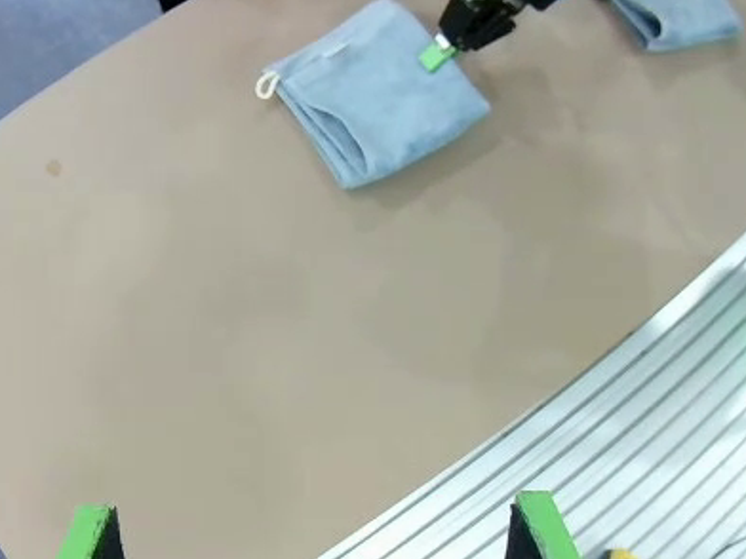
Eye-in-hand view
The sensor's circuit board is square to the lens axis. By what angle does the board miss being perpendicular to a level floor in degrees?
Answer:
74
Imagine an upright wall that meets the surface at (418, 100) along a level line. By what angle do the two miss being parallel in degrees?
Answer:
87
